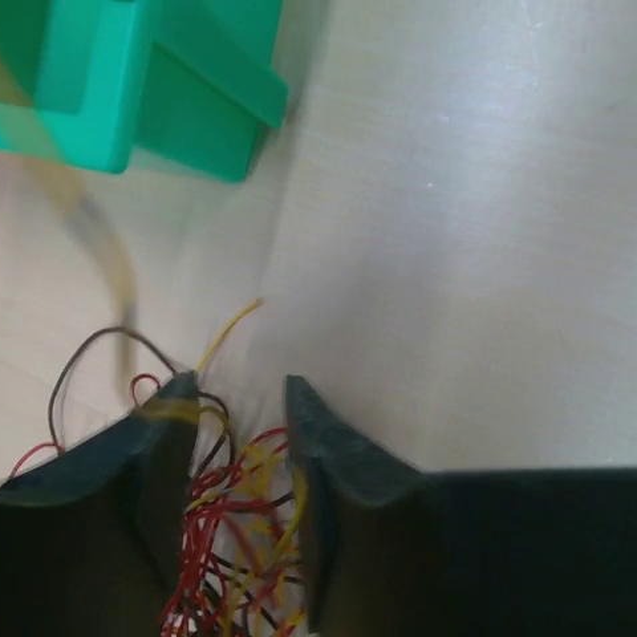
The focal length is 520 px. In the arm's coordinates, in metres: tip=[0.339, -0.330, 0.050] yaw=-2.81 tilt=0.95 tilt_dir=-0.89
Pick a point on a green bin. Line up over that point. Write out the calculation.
Green bin: pixel (171, 78)
Going straight down, the gripper lands at: (278, 372)
Error right in the image ≈ -0.001 m
Error up in the image ≈ 0.074 m
Image right, in the arm's axes = (cos(yaw), sin(yaw)) = (cos(-2.81), sin(-2.81)) = (-0.946, -0.326)
Image up, in the arm's axes = (-sin(yaw), cos(yaw)) = (0.326, -0.946)
Move = error right × image right + error up × image up = -0.001 × (-0.946, -0.326) + 0.074 × (0.326, -0.946) = (0.025, -0.070) m
New position = tip + move = (0.339, -0.330) + (0.025, -0.070) = (0.364, -0.400) m
Length of the move = √(0.025² + (-0.070)²) = 0.074 m
Lined up before the move (within 0.02 m)? 0.074 ≥ 0.02, so no
